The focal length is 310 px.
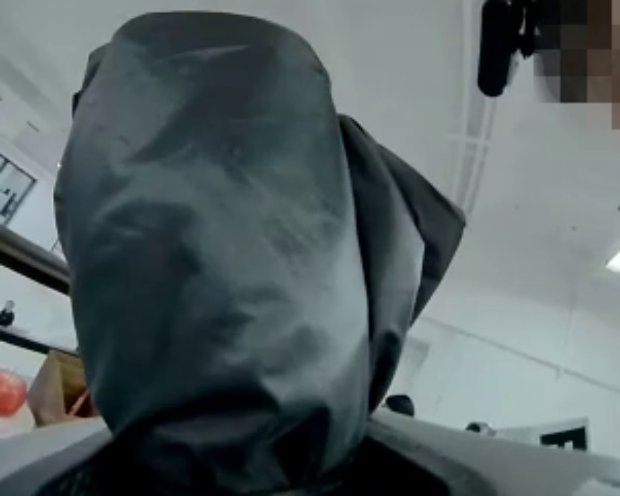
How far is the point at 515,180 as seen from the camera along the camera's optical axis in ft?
10.113

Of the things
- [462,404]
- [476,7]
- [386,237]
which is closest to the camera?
[386,237]

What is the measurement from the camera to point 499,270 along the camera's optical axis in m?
3.657

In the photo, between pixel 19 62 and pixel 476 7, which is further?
pixel 19 62

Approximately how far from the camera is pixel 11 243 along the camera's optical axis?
47.8 centimetres

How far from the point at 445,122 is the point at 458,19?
1.075 metres

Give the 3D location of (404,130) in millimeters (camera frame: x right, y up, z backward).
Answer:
(1053, 1267, -3331)

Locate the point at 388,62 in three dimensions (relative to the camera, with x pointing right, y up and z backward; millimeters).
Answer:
(759, 1671, -2655)

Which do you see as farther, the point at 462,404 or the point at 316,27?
the point at 462,404

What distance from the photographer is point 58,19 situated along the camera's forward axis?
9.017ft

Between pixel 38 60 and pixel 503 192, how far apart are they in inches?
269.72

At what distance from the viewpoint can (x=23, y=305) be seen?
4.433 meters

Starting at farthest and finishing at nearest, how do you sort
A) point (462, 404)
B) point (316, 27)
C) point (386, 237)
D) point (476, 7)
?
point (462, 404) → point (316, 27) → point (476, 7) → point (386, 237)

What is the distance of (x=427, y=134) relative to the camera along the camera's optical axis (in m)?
3.231

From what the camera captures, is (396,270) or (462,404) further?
(462,404)

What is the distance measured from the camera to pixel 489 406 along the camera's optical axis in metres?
3.047

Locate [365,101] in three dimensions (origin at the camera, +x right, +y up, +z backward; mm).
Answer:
(621, 1534, -3185)

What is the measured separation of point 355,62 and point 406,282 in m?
3.219

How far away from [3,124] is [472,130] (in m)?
7.061

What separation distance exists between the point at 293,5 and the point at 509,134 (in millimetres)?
2207

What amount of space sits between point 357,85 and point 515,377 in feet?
11.467

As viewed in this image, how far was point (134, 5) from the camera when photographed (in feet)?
8.702

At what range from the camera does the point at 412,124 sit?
10.491 ft
